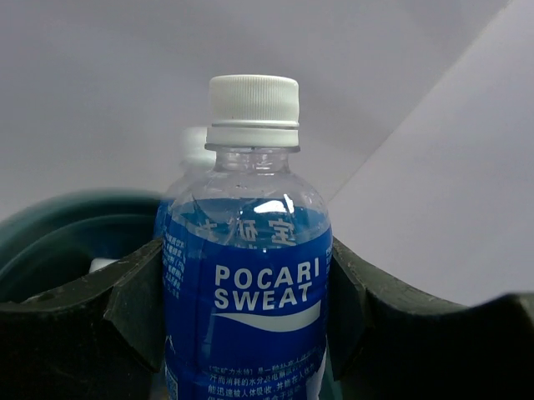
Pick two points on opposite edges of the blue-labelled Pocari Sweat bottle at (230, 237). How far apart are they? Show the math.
True span ≈ 5.6 cm
Edges: (163, 237), (331, 237)
Apparent span = 331 − 163 = 168 px
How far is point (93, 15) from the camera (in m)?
0.268
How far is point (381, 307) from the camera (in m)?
0.070
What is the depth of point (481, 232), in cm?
48.1
